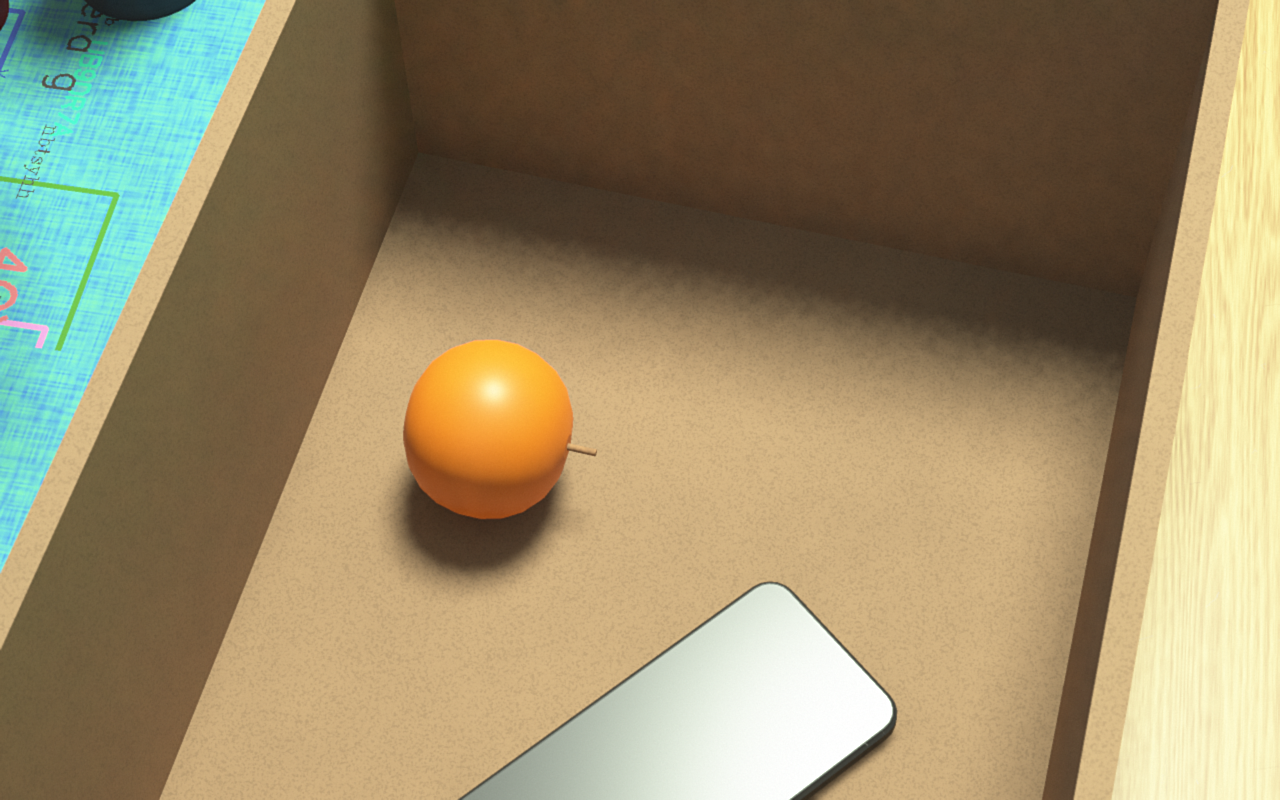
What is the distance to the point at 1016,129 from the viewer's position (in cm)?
82.4

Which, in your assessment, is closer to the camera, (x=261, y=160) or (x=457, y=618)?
(x=261, y=160)

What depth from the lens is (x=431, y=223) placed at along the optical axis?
35.83 inches

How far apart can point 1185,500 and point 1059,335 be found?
0.079m

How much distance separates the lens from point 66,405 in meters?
0.872

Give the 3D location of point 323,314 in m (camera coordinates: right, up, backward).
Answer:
(-0.113, 0.031, -0.851)

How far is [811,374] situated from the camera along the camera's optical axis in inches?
34.24

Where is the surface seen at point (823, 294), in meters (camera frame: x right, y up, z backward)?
(0.069, 0.040, -0.889)

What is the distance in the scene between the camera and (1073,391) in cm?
86.4

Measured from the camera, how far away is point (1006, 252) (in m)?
0.883

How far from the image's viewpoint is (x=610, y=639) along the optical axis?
2.669 ft

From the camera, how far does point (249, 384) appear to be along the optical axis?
0.786m

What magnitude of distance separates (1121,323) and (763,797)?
0.235 m

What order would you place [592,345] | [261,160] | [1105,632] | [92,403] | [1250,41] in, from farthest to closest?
1. [1250,41]
2. [592,345]
3. [261,160]
4. [92,403]
5. [1105,632]

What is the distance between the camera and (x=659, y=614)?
0.818 m

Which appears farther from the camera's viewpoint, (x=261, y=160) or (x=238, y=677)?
(x=238, y=677)

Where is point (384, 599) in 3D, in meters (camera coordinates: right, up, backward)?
(-0.089, -0.069, -0.823)

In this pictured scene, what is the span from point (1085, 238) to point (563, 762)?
0.891 feet

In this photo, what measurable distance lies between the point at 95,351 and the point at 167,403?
18.3cm

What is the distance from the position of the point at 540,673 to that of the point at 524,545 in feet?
0.164

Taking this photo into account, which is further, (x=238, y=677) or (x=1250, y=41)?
(x=1250, y=41)

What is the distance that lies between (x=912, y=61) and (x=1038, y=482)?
157 mm

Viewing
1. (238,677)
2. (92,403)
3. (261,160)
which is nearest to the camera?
(92,403)
